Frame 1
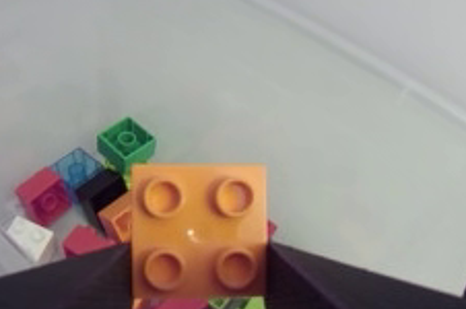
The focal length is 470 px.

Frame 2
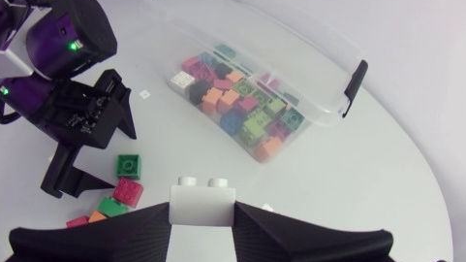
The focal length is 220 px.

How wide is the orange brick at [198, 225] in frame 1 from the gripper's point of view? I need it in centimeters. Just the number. 3.0
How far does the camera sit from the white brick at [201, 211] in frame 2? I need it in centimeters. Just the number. 10.0
